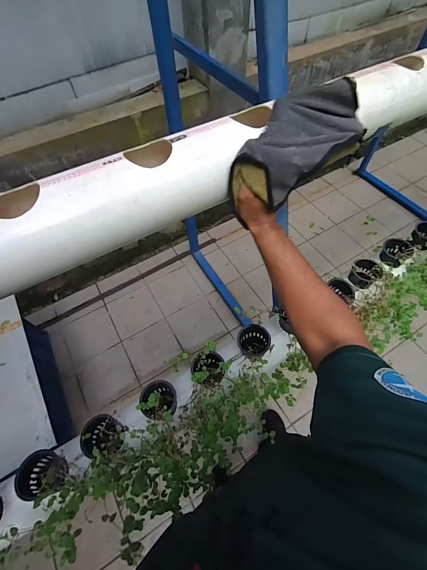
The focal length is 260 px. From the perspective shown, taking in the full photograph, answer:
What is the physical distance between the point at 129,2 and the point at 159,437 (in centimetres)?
170.9

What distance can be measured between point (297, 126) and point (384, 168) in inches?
92.42

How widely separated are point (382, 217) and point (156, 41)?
2016 millimetres

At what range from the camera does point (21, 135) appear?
1345 mm

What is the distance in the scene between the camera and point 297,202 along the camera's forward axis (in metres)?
2.071

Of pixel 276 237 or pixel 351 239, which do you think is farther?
pixel 351 239

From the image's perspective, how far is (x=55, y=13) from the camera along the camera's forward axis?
110.2 cm

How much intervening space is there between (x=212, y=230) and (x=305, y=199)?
2.561ft

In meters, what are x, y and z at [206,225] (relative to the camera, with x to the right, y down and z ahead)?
(-0.055, -0.471, 2.107)

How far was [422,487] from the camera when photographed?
0.504 feet

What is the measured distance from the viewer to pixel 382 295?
0.684 meters

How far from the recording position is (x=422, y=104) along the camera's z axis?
483 mm

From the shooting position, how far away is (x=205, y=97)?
4.745ft

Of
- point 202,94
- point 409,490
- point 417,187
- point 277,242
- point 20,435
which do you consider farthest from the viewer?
point 417,187

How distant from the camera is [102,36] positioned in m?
1.219

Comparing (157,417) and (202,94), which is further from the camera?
(202,94)

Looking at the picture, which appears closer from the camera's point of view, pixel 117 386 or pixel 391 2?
pixel 117 386

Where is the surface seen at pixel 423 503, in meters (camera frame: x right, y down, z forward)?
(0.117, 0.122, 0.147)

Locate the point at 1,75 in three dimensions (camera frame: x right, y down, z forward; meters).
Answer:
(-0.926, -0.913, 1.155)

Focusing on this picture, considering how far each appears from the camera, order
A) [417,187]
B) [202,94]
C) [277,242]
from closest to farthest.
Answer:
[277,242]
[202,94]
[417,187]

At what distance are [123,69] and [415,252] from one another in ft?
5.102

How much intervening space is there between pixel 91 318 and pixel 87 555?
3.679 ft

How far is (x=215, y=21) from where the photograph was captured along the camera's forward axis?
121.8cm
